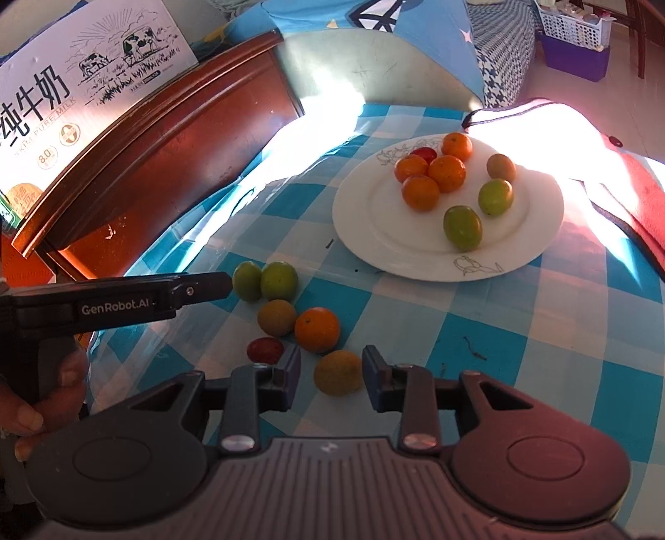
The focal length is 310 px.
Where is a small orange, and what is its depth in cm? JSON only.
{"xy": [317, 329], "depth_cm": 19.4}
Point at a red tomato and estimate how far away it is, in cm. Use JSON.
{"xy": [428, 152], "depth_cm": 27.2}
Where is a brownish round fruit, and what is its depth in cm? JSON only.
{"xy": [338, 374], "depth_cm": 17.2}
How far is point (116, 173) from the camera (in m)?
0.293
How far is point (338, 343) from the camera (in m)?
0.206
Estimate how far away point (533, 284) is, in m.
0.176
